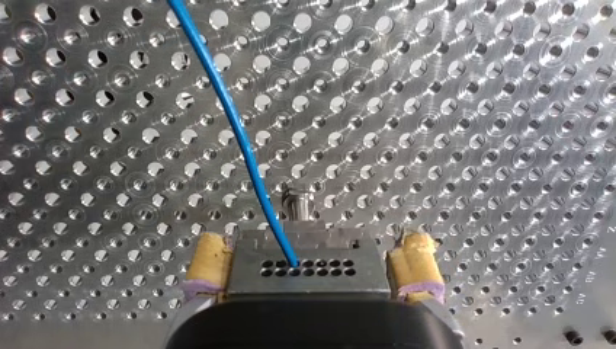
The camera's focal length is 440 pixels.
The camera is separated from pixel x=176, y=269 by 27.9 centimetres.
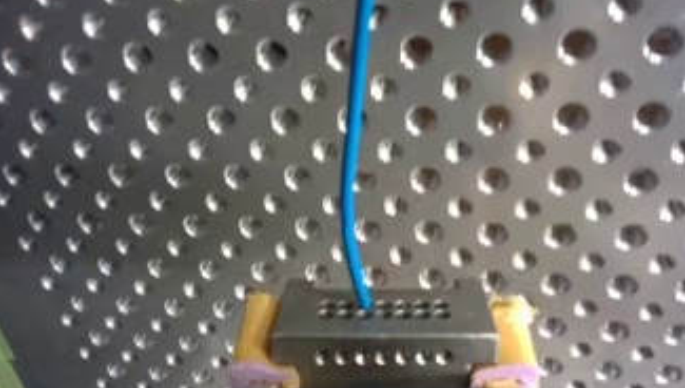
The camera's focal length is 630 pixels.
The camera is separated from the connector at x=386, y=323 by 11.3 centimetres.
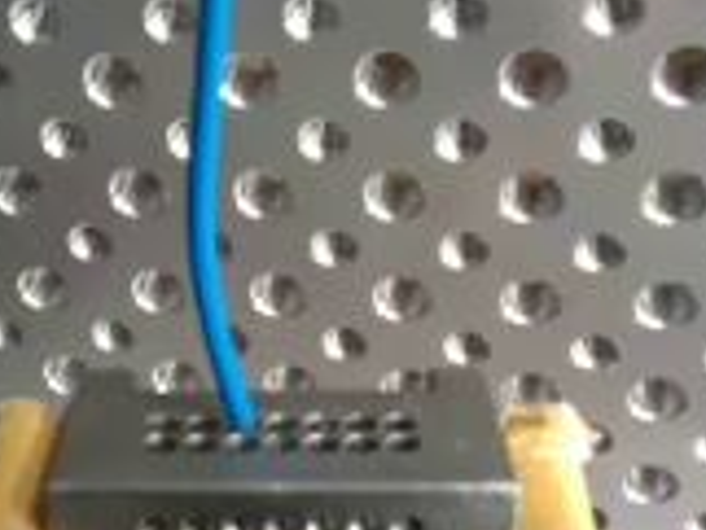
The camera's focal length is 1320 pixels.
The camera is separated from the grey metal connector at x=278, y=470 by 11.2 centimetres.
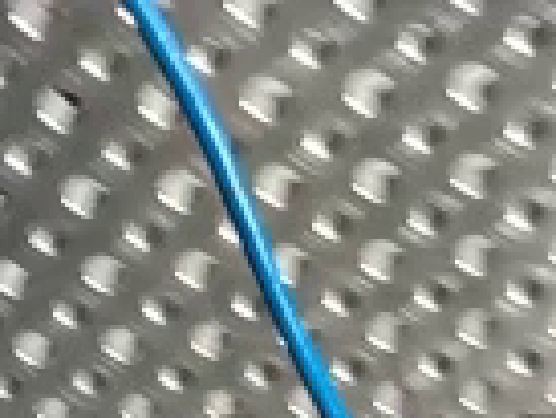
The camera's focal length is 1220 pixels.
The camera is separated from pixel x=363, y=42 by 23.1 centimetres.
